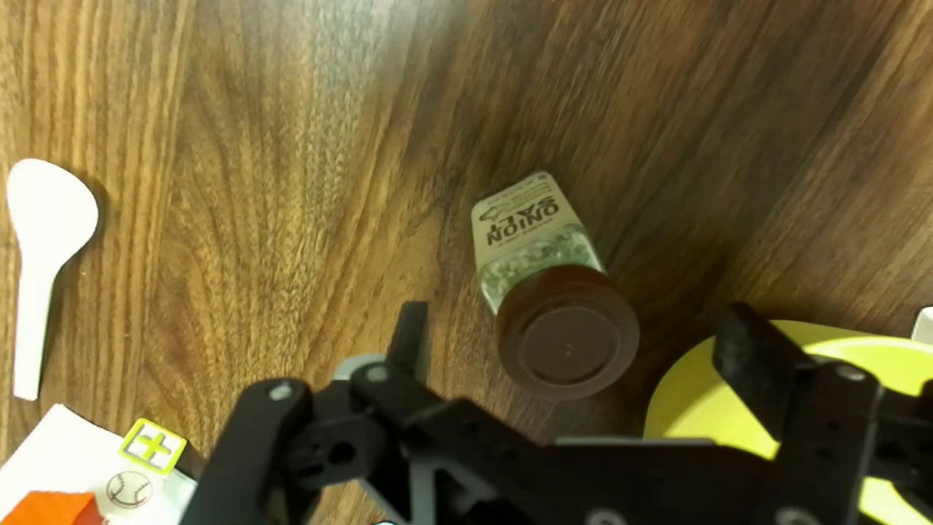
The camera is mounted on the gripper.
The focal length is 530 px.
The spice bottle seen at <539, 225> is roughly 3.8 centimeters across.
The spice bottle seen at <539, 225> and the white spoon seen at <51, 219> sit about 22.2 centimeters from each other.
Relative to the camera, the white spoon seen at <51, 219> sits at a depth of 24.4 centimeters.
